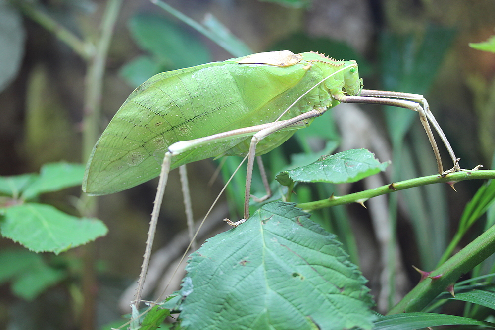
Taking its longest dimension, the green katydid measures about 115 millimetres.
